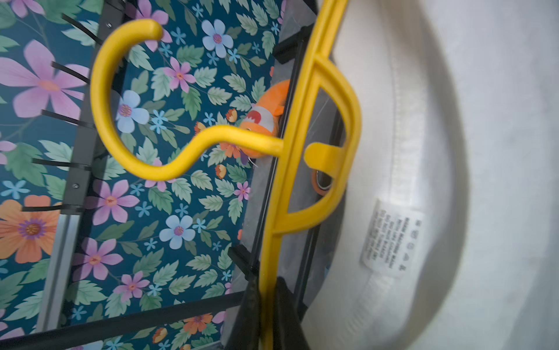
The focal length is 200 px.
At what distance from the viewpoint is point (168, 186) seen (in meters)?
0.489

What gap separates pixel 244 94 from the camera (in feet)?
1.958

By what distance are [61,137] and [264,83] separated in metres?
0.508

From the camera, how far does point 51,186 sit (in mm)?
367

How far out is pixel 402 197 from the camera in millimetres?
76

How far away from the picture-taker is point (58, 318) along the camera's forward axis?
15.00 inches

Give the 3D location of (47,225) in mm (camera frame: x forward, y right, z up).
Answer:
(369, -424, -88)

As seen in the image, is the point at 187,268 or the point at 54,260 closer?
the point at 54,260

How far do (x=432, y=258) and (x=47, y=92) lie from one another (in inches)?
22.26

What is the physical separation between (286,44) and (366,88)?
0.553m

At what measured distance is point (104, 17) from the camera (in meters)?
0.365

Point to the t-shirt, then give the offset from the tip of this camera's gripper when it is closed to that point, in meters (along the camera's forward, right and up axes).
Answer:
(453, 151), offset (-0.027, 0.065, 0.059)

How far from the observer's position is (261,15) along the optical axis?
0.605 meters

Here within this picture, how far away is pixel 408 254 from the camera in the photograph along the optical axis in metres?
0.076

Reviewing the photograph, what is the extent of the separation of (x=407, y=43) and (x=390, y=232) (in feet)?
0.213

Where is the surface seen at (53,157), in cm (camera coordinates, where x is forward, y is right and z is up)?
(36.4, -40.4, 3.3)

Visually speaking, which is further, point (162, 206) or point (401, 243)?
point (162, 206)

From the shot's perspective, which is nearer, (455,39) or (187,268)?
(455,39)

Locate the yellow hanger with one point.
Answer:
[302, 121]
